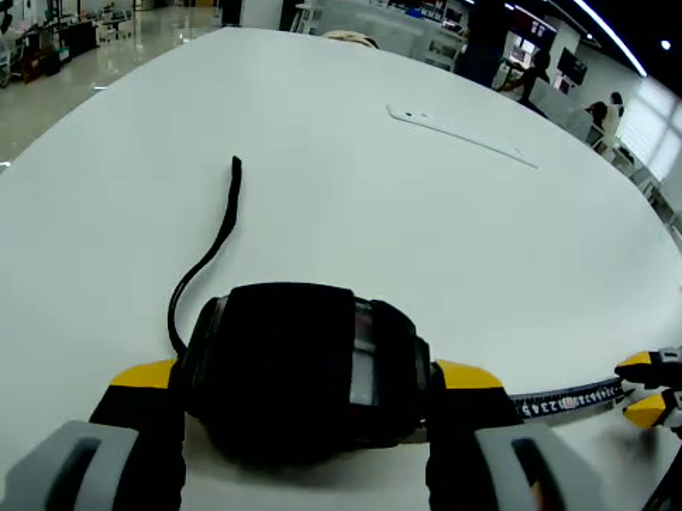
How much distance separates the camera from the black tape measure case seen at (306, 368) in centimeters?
6.5
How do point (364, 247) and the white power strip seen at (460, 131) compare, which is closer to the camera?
point (364, 247)
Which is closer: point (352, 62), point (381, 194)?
point (381, 194)
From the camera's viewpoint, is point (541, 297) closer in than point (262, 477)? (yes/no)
no
